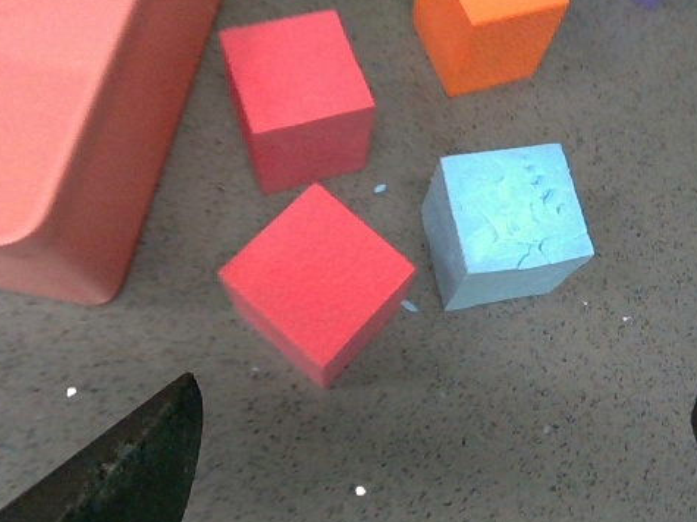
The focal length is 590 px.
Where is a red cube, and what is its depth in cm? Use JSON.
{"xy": [303, 100], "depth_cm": 27.1}
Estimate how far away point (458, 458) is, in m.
0.285
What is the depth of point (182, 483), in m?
0.093
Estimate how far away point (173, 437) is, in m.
0.089
